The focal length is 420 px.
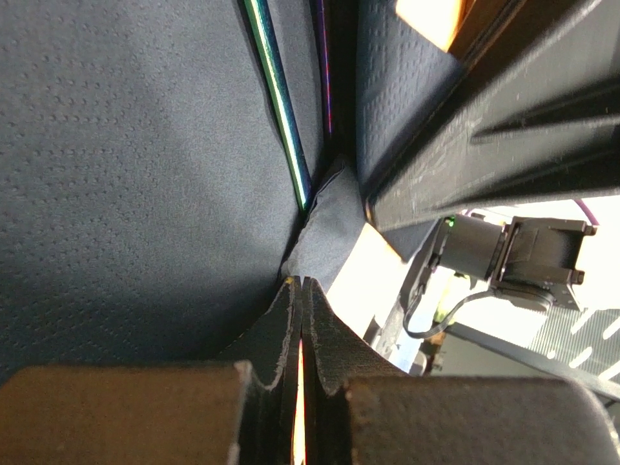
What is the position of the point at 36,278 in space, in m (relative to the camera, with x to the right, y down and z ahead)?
(-0.042, 0.007, 0.063)

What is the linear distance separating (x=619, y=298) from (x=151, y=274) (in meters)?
0.394

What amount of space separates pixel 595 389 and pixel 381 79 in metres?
4.749

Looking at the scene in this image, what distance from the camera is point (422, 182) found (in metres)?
0.120

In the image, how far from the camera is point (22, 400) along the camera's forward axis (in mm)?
31

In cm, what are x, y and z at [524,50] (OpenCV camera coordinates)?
(4.9, -4.2, 9.6)

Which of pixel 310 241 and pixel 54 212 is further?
pixel 310 241

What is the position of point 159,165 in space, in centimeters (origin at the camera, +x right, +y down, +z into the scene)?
(-2.8, -1.3, 7.7)

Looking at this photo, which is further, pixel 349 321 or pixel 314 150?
pixel 349 321

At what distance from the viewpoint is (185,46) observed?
75 millimetres

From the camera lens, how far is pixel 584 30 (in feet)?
0.317

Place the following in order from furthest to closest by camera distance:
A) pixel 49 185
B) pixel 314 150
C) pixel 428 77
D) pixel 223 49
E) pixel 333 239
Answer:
pixel 333 239 > pixel 314 150 > pixel 428 77 > pixel 223 49 > pixel 49 185

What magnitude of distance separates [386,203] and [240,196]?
0.043 m

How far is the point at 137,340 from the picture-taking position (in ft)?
0.289

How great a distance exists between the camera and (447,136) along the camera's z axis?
0.110m

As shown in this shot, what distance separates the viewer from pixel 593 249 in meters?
0.367

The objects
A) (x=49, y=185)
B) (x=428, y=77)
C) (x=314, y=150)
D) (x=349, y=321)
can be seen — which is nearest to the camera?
(x=49, y=185)

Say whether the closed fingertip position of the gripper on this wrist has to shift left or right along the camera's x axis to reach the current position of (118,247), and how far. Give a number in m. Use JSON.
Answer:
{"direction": "left", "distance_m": 0.031}

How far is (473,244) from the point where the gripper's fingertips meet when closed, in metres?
0.332

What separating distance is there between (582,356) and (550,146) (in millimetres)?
4738

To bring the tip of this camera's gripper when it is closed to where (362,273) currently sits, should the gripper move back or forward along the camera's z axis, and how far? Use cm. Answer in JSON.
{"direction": "forward", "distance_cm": 9.4}

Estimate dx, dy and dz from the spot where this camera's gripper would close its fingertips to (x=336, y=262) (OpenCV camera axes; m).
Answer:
(0.014, -0.008, 0.031)

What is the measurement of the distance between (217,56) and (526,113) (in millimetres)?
80

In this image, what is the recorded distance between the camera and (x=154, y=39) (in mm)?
69

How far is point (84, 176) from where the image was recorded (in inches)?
2.52

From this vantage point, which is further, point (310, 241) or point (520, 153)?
point (310, 241)

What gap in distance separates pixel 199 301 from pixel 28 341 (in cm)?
4.2
